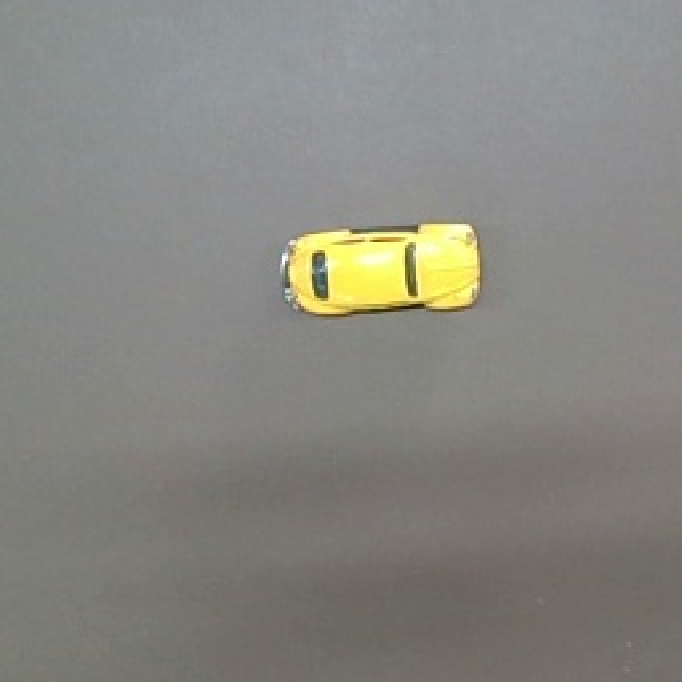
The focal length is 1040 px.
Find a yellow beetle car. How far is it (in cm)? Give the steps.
Position in the image: (424, 265)
Edge pixels: (280, 275), (480, 265)
Apparent span = sqrt((480 - 280)^2 + (275 - 265)^2) = 200 px
True span ≈ 11.1 cm
Distance = focal length * true span / apparent span = 1040 * 11.1 / 200 = 57.7 cm
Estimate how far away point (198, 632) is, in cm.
61.9
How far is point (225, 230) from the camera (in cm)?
58.6
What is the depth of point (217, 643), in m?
0.620
